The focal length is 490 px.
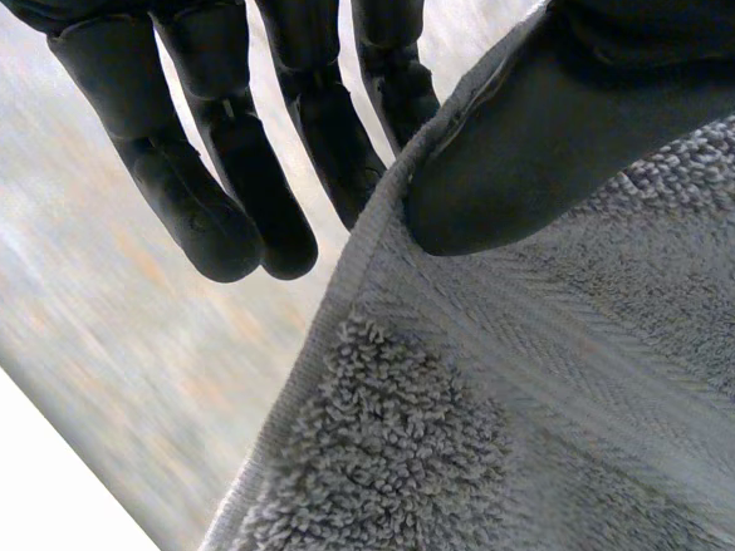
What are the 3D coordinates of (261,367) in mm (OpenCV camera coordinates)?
(-142, 124, 663)

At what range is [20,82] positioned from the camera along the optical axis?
0.656 m

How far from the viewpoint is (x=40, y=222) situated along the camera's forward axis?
0.667 m

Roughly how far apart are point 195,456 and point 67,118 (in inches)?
19.40

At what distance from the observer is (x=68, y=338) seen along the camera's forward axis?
67.5cm

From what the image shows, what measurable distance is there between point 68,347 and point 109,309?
8.9 cm

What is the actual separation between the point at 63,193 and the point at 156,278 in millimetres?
171

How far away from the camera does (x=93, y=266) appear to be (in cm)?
66.0

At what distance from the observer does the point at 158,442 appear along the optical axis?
2.222ft

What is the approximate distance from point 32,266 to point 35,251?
2.2 centimetres

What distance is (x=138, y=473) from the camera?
26.88 inches

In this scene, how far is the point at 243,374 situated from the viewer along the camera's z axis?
662mm

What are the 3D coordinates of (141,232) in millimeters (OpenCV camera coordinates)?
(-307, -58, 667)

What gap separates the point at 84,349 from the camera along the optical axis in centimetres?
67.3

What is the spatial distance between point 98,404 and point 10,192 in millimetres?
315

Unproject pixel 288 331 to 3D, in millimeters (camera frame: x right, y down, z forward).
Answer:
(-107, 77, 670)

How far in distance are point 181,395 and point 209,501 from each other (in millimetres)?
160

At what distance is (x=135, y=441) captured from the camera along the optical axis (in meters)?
0.678
